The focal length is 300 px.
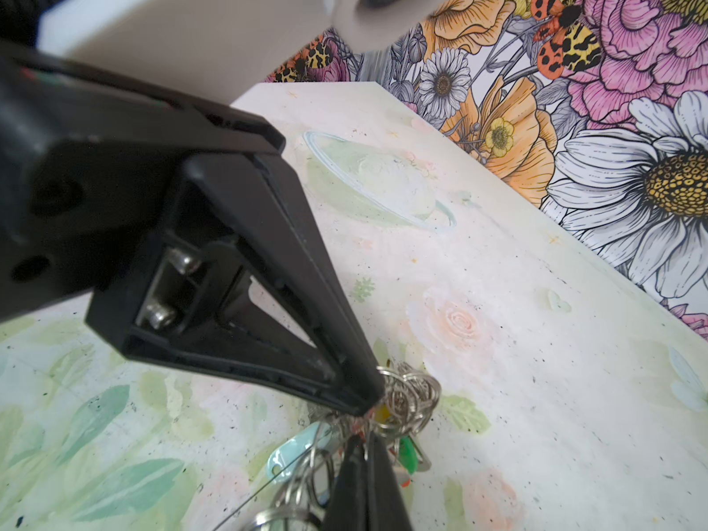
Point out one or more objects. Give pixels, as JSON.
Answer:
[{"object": "green tag", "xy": [408, 452]}]

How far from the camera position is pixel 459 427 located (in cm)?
24.2

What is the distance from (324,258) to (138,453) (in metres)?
0.194

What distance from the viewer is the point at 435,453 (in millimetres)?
224

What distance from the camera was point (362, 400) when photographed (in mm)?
92

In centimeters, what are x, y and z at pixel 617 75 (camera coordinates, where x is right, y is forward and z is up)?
(37.9, 42.6, 25.4)

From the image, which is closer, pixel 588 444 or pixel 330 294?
pixel 330 294

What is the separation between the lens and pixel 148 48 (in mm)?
71

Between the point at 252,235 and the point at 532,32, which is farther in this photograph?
the point at 532,32

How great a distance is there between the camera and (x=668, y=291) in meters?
0.439

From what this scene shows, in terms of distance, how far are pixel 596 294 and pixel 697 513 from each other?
23.3cm

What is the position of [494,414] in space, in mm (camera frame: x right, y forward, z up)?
(127, 256, -125)

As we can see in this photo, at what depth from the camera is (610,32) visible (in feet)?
1.382

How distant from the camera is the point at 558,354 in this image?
317 millimetres

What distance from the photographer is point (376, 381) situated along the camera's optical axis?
9.1 centimetres

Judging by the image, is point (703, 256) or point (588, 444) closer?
point (588, 444)

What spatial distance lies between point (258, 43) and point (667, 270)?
0.617 m

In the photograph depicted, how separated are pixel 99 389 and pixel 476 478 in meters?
0.280
